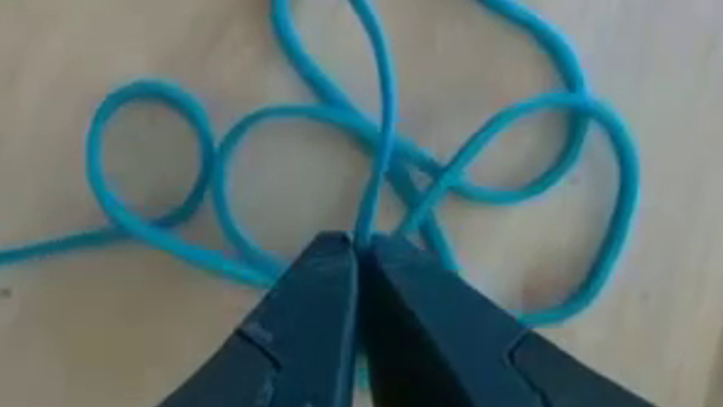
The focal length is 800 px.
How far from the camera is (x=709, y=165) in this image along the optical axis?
0.145 m

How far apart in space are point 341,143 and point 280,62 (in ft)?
0.052

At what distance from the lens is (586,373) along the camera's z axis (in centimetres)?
7.2

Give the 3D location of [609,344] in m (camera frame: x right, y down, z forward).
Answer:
(0.040, 0.022, 0.135)

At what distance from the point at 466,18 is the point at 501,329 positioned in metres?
0.070

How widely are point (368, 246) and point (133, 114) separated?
0.042m

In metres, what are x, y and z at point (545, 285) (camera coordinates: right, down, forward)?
(0.029, 0.013, 0.133)

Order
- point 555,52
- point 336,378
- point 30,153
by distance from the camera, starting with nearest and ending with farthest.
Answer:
point 336,378 → point 30,153 → point 555,52

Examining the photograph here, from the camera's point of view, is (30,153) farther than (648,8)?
No

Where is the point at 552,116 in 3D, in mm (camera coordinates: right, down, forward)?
(32, -15, 137)

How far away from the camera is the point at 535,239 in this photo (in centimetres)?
13.4

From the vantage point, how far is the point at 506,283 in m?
0.131

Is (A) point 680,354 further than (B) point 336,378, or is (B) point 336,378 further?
(A) point 680,354

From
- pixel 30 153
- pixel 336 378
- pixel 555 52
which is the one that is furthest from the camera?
pixel 555 52

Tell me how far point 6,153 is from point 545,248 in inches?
3.35

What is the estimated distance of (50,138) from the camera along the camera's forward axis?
4.48 inches

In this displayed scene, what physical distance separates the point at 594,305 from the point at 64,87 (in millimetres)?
91

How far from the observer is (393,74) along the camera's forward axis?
13.0 cm

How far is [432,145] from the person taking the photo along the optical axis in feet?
0.428

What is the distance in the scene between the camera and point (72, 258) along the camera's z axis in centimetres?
11.3

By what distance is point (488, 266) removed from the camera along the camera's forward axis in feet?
0.430

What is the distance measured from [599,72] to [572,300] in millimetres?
39

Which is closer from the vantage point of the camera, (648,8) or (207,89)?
(207,89)
